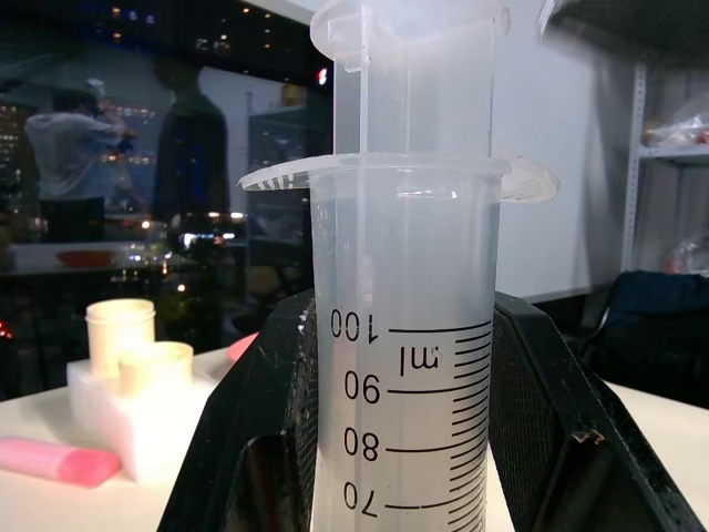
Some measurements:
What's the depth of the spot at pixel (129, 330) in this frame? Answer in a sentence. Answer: The camera is 398 millimetres from the spot at pixel (129, 330).
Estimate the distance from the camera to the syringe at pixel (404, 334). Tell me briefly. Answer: Depth: 72 millimetres.
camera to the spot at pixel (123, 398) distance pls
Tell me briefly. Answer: 350 millimetres, roughly.
